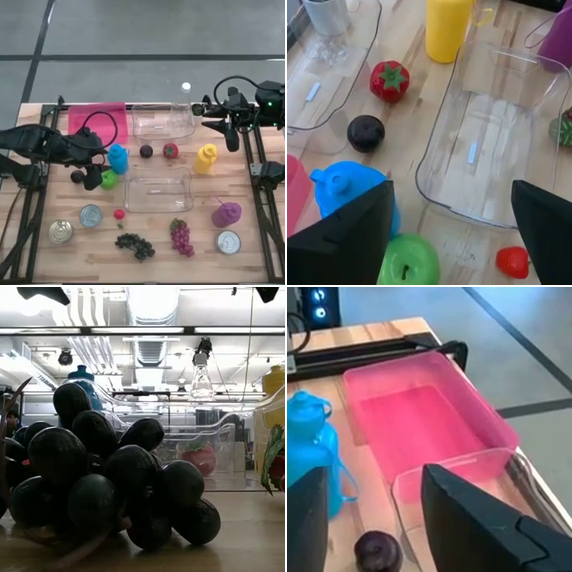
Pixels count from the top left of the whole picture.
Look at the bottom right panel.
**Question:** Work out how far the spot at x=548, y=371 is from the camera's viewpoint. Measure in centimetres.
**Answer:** It's roughly 243.3 centimetres from the lens.

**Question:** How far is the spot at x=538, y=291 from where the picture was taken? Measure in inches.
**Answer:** Close to 128.8 inches.

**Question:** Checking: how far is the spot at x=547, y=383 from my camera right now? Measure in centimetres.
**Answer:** It's about 233.7 centimetres away.

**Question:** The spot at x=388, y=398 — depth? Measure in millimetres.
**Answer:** Somewhere near 726 millimetres.

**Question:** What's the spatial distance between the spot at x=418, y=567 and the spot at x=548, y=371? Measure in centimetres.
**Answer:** Somewhere around 211.6 centimetres.

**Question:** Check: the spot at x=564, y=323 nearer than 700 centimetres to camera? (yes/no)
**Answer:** yes

